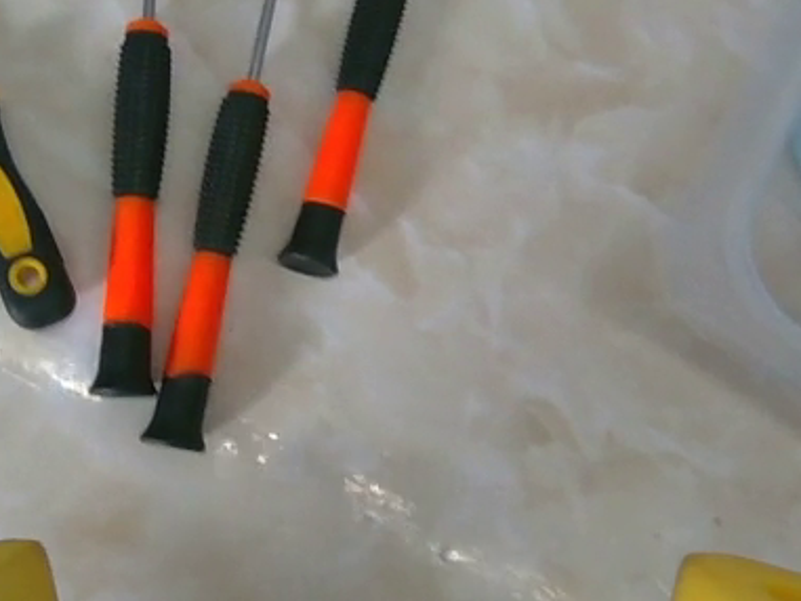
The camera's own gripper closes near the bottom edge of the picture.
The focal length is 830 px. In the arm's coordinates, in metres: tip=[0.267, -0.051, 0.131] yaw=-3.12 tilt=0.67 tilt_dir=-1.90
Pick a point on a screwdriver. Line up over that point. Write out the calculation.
Screwdriver: at (242, 114)
Going straight down, the gripper lands at: (239, 499)
Error right in the picture ≈ -0.004 m
Error up in the picture ≈ 0.096 m
Picture right, in the arm's axes = (cos(yaw), sin(yaw)) = (cos(-3.12), sin(-3.12)) = (-1.000, -0.022)
Picture up, in the arm's axes = (-sin(yaw), cos(yaw)) = (0.022, -1.000)
Move = error right × picture right + error up × picture up = -0.004 × (-1.000, -0.022) + 0.096 × (0.022, -1.000) = (0.006, -0.096) m
New position = tip + move = (0.267, -0.051) + (0.006, -0.096) = (0.273, -0.147) m
Distance to move = √(0.006² + (-0.096)²) = 0.096 m
Already lined up (within 0.02 m)? 0.096 ≥ 0.02, so no
